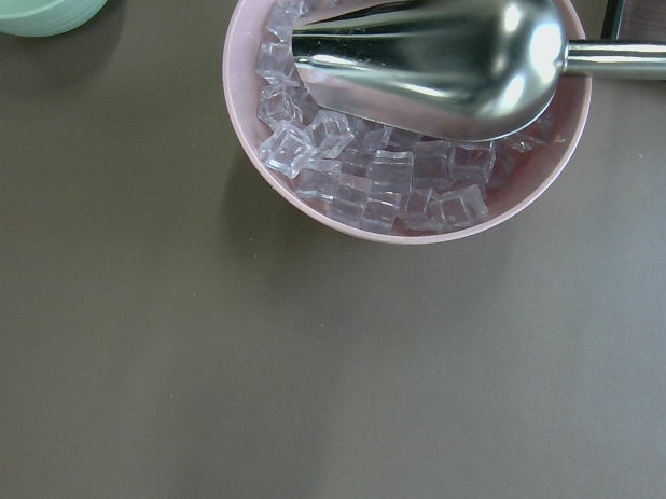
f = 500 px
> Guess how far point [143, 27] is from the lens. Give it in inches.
about 15.1 inches
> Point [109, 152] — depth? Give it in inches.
about 14.4 inches
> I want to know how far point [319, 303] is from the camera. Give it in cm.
about 34.4 centimeters
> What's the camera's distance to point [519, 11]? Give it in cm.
about 24.6 centimeters
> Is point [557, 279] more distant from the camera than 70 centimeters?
no
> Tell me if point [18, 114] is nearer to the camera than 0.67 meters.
yes
